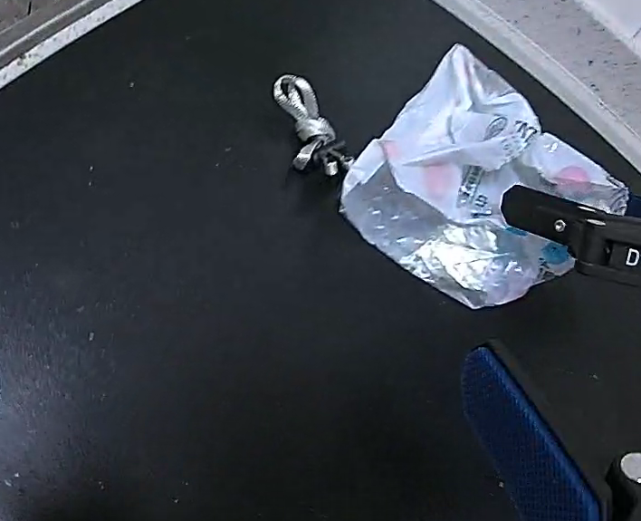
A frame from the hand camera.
the point at <39, 62> vs the point at <49, 429> farther - The point at <39, 62>
distance from camera to the point at <249, 419> - 216 millimetres
the point at <54, 446> or the point at <566, 448> in front - The point at <566, 448>
the point at <639, 193> camera depth - 401 millimetres
distance the point at <127, 283> to the point at <54, 446> - 74 millimetres
viewer distance to the point at <127, 283> - 220 millimetres
